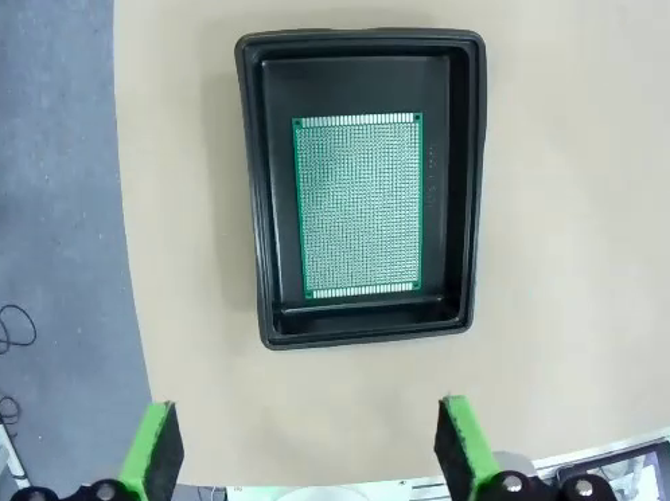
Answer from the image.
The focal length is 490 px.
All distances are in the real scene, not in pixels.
line length point (622, 274) to point (327, 192)	25.2cm.
line length point (454, 273) to point (90, 480)	171.8cm.
line length point (355, 139) to point (608, 286)	24.1cm.
point (608, 286) behind point (327, 192) (depth)	5.4cm.
point (454, 273) camera distance	31.1cm.
